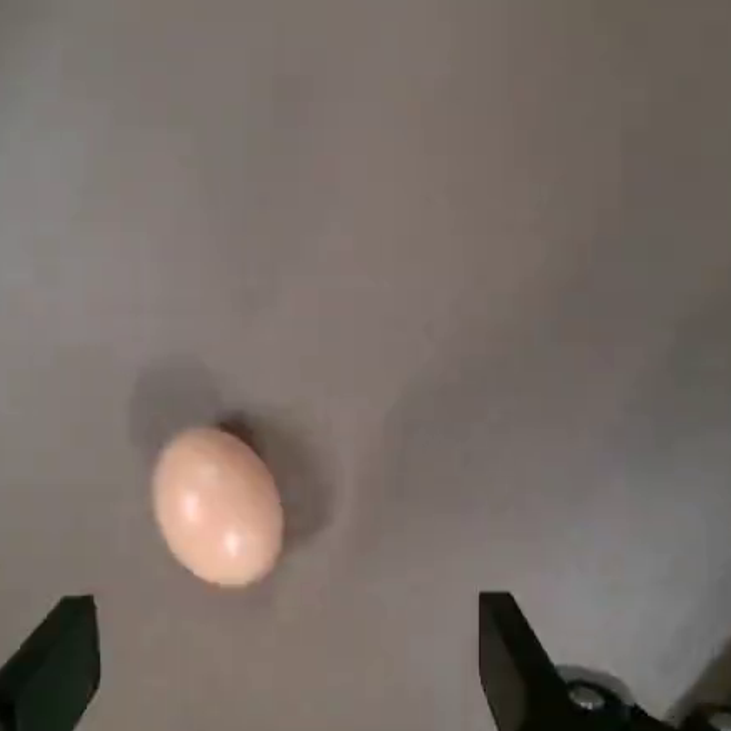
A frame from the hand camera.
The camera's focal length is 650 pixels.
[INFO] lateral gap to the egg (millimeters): left by 29
